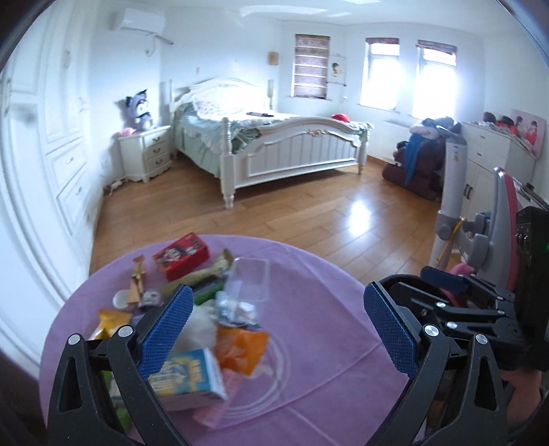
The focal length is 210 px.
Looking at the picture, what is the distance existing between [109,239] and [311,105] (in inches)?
151.53

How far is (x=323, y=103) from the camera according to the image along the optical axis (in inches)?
136.11

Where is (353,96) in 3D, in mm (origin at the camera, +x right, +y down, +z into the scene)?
(1405, -2407, 3116)

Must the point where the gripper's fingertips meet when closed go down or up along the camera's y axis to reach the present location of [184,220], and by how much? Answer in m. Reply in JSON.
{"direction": "up", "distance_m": 0.099}

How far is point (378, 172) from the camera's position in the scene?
9.016 ft

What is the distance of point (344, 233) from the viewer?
1420mm

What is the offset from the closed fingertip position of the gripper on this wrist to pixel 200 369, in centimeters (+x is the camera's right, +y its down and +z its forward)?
(-6.7, 9.0, 2.0)

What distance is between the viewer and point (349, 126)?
80.35 inches

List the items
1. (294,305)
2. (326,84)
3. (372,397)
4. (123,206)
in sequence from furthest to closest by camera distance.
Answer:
(326,84) → (123,206) → (294,305) → (372,397)

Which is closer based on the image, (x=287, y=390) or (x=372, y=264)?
(x=287, y=390)

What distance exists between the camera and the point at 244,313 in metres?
0.259

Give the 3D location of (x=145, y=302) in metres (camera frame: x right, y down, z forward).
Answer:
(-0.191, 0.107, 0.254)

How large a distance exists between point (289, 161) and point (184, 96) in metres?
2.192

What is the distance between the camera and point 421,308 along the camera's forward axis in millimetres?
122

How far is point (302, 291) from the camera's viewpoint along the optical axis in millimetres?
309

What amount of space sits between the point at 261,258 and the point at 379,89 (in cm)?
383.0

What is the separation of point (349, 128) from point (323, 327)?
2327 millimetres

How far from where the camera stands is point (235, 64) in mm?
2759

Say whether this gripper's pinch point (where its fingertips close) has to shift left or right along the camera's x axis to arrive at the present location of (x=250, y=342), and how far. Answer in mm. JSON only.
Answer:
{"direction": "left", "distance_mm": 27}

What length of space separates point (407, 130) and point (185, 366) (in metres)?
3.509

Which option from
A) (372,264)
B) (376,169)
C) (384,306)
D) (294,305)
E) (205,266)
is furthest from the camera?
(376,169)

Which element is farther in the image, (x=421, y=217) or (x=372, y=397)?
(x=421, y=217)

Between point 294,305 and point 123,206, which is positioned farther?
point 123,206

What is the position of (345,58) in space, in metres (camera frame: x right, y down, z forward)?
(1.293, -3.183, 2.850)

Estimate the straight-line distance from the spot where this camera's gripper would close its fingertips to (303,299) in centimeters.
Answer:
18.5

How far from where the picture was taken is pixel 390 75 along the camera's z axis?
2.437 meters

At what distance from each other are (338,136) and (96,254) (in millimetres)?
2457
